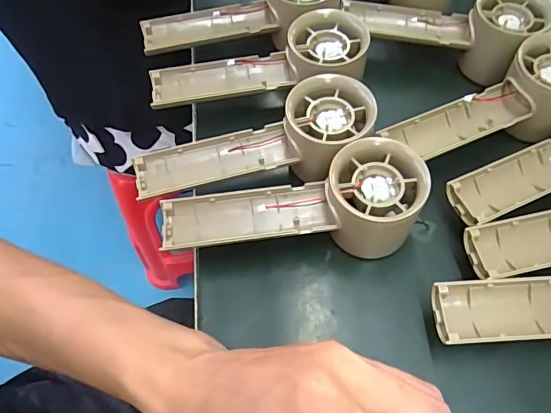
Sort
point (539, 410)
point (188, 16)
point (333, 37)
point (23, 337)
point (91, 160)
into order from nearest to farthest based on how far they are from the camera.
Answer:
point (539, 410) < point (23, 337) < point (333, 37) < point (188, 16) < point (91, 160)

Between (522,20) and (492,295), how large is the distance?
21.4 centimetres

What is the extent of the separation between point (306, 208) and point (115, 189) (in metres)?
0.633

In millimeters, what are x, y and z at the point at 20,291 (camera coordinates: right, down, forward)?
(-148, 49, 274)

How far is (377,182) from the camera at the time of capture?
0.266 metres

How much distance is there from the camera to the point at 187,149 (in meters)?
0.302

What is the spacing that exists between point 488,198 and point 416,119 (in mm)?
72

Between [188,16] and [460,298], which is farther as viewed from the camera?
[188,16]

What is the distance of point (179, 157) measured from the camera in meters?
0.302

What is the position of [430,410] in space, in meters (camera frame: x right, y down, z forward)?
(0.061, 0.081, 0.176)

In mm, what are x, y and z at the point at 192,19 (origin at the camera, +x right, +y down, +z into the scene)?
(-66, -151, 370)

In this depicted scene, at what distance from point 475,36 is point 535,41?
0.042 meters

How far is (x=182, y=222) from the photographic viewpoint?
0.285 meters

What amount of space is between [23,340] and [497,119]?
33.6 centimetres

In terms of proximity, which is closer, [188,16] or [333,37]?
[333,37]

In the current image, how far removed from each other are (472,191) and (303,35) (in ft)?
0.527

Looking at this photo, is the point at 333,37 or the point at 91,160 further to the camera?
the point at 91,160

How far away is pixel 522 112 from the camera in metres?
0.305

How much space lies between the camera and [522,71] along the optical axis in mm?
301

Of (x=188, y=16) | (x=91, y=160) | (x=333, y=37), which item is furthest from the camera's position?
(x=91, y=160)

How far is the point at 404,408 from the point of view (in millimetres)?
177

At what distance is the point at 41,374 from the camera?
46.8cm

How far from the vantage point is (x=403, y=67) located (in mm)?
398
